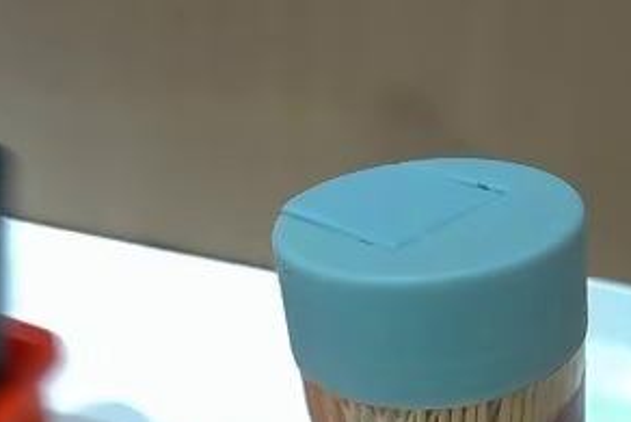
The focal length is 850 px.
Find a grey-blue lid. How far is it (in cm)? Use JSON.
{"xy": [431, 273], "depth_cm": 10.7}
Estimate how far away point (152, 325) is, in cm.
47.9
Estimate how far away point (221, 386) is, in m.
0.447
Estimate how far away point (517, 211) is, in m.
0.123
